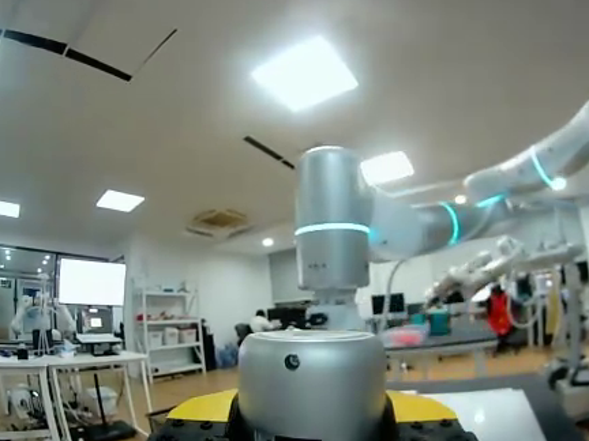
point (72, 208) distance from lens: 3.37 m
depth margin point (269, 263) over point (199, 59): 4.77 m
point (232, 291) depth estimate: 5.88 m
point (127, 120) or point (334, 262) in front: point (334, 262)
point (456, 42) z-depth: 1.55 m
